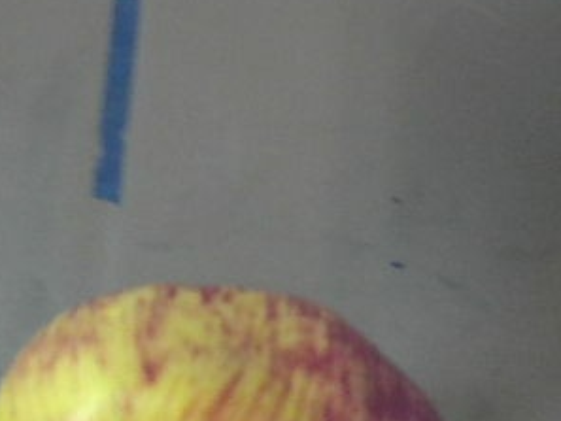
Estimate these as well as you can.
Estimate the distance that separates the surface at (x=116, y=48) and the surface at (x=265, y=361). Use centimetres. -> Approximately 22.6cm.
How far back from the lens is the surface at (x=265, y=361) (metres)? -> It's 0.100m away.
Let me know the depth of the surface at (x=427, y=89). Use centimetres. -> About 32.5cm from the camera.
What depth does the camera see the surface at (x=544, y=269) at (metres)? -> Maybe 0.335m.
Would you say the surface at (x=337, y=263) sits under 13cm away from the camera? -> no
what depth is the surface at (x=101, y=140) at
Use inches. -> Somewhere near 12.0in.
